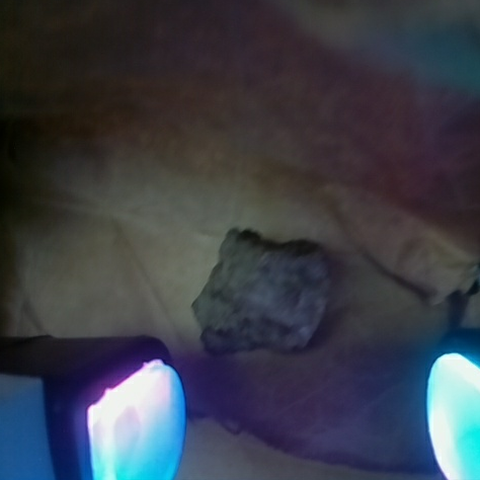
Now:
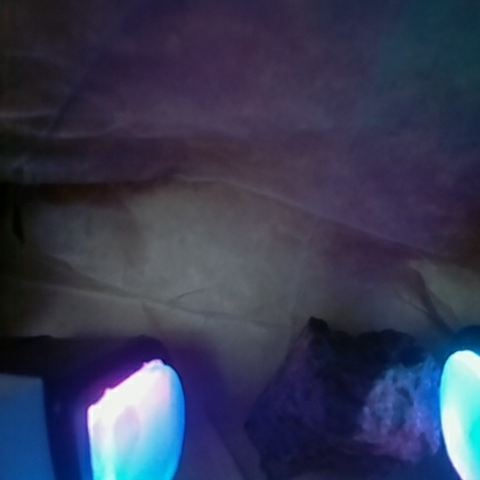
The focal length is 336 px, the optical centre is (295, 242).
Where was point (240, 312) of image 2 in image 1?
[186, 222]
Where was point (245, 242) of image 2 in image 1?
[191, 165]
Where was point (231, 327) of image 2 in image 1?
[178, 233]
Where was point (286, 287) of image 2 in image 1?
[225, 203]
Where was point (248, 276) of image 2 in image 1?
[194, 194]
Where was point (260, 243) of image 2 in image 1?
[203, 166]
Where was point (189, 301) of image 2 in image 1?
[146, 212]
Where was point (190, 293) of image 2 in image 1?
[147, 205]
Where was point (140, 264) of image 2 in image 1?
[107, 183]
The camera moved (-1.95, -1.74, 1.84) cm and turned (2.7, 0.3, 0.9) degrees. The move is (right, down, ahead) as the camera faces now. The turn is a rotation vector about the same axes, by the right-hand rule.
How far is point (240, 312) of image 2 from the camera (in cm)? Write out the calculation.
Same point in image 1: (186, 222)
Lens distortion: small
With the camera's turn undone = (186, 222) rotated by (-2.7, -0.3, -0.9) degrees = (184, 240)
Disparity in y = 240 - 312 = -72 px
Pixels from centre = 240 - 242 = -2 px
Depth = (focal length · move down - pixels from centre · move ahead) / disparity = (336 · (-1.74) - (-2) · 1.84) / (-72) = (-584.64 - (-3.68)) / (-72) = -580.96 / (-72) = 8.1 cm
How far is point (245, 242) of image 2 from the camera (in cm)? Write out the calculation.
Same point in image 1: (191, 165)
Lens distortion: small
With the camera's turn undone = (191, 165) rotated by (-2.7, -0.3, -0.9) degrees = (189, 183)
Disparity in y = 183 - 242 = -59 px
Pixels from centre = 183 - 242 = -59 px
Depth = (focal length · move down - pixels from centre · move ahead) / disparity = (336 · (-1.74) - (-59) · 1.84) / (-59) = (-584.64 - (-108.56)) / (-59) = -476.08 / (-59) = 8.1 cm
